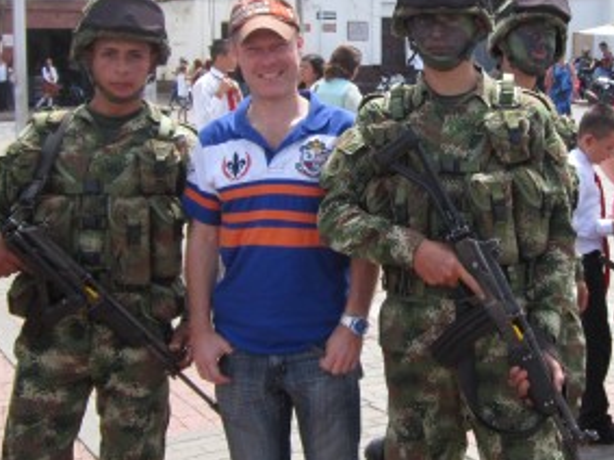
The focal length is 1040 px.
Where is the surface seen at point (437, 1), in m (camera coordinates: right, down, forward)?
(0.36, -0.64, 2.86)

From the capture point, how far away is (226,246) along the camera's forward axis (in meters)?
3.15

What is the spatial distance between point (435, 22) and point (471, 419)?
1.14 metres

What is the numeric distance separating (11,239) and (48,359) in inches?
14.7

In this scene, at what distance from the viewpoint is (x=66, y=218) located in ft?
10.7

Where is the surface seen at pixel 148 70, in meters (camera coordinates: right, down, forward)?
(-0.50, -0.51, 3.32)

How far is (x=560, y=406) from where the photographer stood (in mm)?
2829

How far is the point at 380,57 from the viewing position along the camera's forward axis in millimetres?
33286

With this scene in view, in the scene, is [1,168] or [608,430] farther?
[608,430]

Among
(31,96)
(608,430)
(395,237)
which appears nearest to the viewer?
(395,237)

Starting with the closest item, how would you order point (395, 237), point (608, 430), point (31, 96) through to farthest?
point (395, 237), point (608, 430), point (31, 96)

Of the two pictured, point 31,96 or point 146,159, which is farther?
point 31,96

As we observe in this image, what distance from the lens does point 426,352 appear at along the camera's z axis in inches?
117

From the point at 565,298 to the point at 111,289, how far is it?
4.48 feet

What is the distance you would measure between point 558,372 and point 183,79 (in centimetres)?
2759

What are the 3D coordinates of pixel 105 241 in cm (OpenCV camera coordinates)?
(-61, 3, 324)

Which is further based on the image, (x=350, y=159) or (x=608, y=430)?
(x=608, y=430)

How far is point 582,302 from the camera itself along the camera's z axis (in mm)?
4196

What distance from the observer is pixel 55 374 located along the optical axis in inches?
127

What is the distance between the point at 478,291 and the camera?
280 centimetres

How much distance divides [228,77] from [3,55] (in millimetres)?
22626

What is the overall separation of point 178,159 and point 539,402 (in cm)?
132

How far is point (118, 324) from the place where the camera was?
319 cm
